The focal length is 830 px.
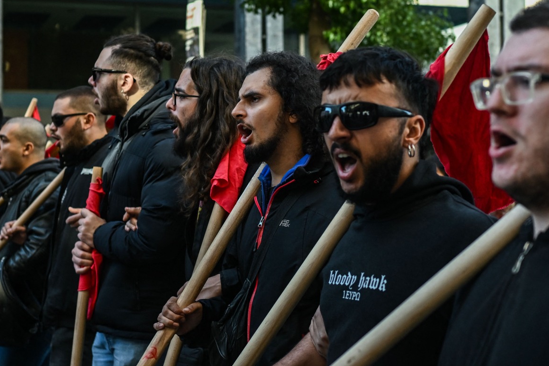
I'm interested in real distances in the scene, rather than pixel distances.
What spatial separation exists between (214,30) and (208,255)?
459 inches

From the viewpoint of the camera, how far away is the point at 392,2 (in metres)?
12.0

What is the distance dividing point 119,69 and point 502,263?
364 centimetres

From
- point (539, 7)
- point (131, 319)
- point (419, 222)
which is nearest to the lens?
point (539, 7)

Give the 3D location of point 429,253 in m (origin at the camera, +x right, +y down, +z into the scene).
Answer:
(0.44, 0.20, 2.36)

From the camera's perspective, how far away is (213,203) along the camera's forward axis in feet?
13.5

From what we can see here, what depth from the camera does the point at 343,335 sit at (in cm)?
244

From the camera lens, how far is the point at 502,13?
43.8 ft

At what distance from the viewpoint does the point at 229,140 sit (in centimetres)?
421

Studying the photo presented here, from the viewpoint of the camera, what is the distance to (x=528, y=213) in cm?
205

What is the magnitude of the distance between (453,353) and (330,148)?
2.83 ft

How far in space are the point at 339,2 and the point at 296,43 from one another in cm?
423

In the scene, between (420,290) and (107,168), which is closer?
(420,290)

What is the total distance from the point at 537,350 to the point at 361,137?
0.99 metres

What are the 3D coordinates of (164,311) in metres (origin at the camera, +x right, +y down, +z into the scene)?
(-0.49, 0.58, 3.73)

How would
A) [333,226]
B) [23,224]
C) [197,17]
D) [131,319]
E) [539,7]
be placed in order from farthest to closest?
[197,17]
[23,224]
[131,319]
[333,226]
[539,7]

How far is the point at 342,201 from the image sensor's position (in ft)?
10.7

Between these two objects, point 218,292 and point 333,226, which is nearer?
point 333,226

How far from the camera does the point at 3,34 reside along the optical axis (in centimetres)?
1427

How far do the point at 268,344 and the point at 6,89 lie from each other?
1226 cm

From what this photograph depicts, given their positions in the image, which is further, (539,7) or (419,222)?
(419,222)

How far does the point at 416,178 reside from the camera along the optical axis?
2.54 m

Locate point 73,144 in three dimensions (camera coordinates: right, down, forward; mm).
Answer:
(-1403, -267, 5782)
